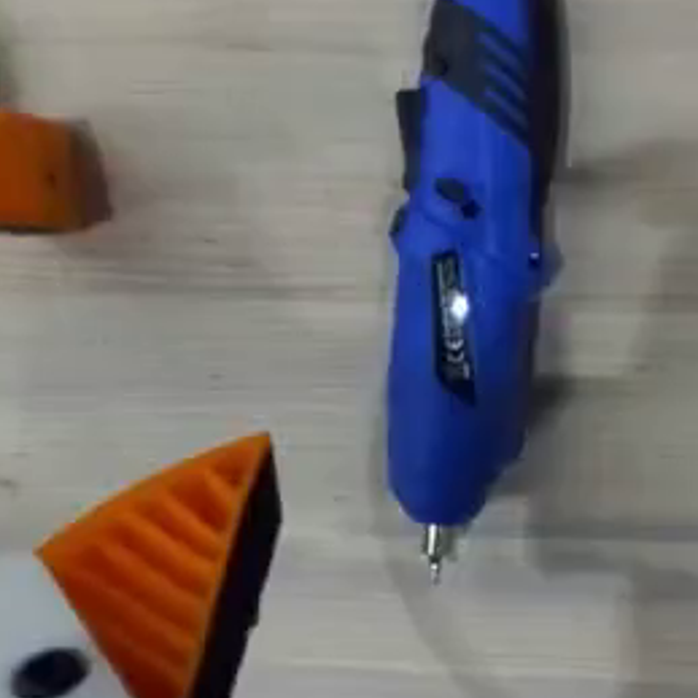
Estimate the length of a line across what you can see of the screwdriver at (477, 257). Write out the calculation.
True span ~ 5.3 cm
Edge pixels: (396, 254), (552, 261)
Span in pixels = sqrt((552 - 396)**2 + (261 - 254)**2) = 156 px
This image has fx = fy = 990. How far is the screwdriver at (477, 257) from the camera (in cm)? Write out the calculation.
Distance from the camera = focal length * true span / span in pixels = 990 * 5.3 / 156 = 33.6 cm
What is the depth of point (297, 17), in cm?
35.7
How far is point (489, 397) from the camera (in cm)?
33.4
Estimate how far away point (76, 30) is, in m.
0.36
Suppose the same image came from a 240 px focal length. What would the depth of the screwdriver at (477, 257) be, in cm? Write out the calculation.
Distance from the camera = focal length * true span / span in pixels = 240 * 5.3 / 156 = 8.2 cm
